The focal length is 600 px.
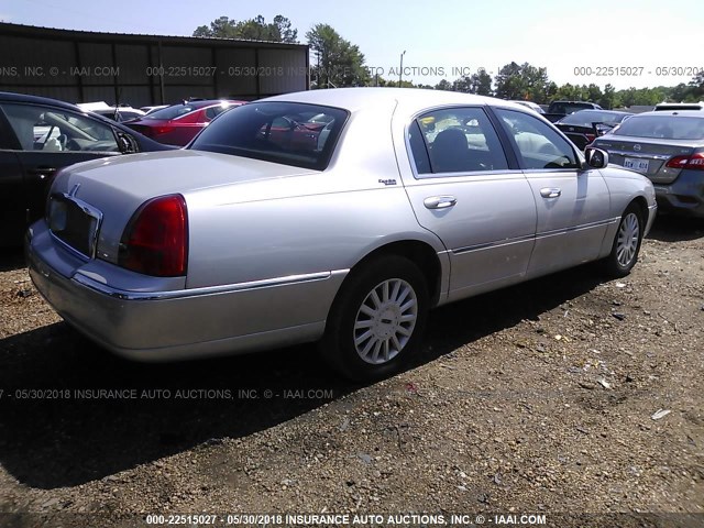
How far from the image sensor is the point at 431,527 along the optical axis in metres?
2.36

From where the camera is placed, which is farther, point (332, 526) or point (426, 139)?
point (426, 139)

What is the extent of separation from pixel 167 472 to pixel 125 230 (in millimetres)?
1070

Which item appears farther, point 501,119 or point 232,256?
point 501,119

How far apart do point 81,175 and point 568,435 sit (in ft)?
9.34

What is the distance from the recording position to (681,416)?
3266mm

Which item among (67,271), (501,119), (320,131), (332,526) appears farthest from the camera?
(501,119)

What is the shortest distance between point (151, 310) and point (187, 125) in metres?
9.58

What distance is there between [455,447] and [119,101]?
96.1 ft

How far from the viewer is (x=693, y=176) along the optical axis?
23.9 feet

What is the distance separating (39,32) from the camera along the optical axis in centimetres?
2331

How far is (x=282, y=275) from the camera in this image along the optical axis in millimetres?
2826

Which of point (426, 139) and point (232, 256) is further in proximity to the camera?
point (426, 139)

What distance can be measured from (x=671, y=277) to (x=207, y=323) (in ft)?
15.7

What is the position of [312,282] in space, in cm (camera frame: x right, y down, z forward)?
(-19, 9, 294)

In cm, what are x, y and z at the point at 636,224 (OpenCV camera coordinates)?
(260, -36, 550)

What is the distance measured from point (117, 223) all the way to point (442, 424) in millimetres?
1850

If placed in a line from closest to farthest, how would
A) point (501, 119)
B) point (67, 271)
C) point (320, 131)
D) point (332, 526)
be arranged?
1. point (332, 526)
2. point (67, 271)
3. point (320, 131)
4. point (501, 119)

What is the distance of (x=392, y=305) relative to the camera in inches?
133

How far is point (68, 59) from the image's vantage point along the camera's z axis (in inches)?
1038

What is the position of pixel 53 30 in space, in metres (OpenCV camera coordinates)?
(-11.46, -8.97, 23.12)

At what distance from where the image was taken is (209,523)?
2.33 m

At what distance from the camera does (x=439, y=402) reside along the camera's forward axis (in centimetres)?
328
